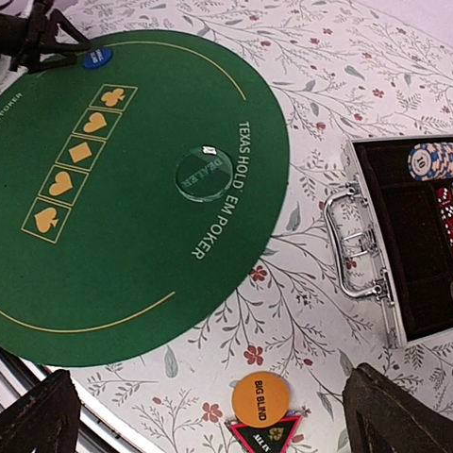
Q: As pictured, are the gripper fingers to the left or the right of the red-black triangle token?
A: Left.
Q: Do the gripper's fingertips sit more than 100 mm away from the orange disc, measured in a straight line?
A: Yep.
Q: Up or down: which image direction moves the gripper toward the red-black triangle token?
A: Down.
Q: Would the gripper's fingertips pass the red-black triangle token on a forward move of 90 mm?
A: Yep.
